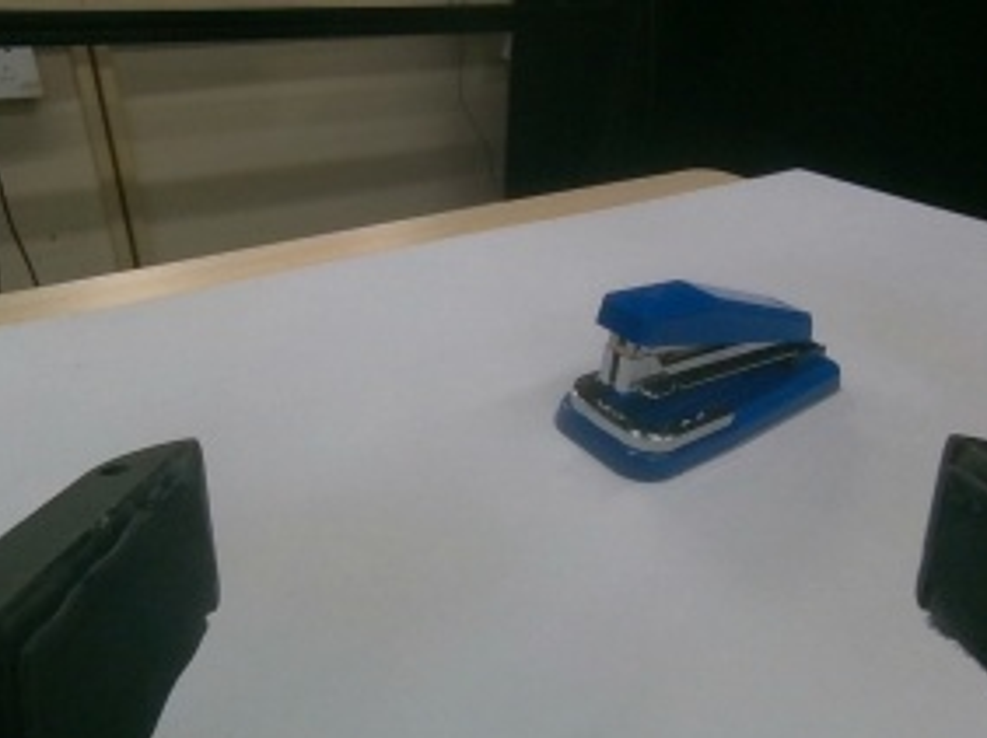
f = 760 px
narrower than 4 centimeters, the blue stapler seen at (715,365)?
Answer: no
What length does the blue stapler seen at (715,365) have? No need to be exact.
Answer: 11 centimeters
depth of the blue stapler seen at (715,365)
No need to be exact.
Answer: 31 centimeters
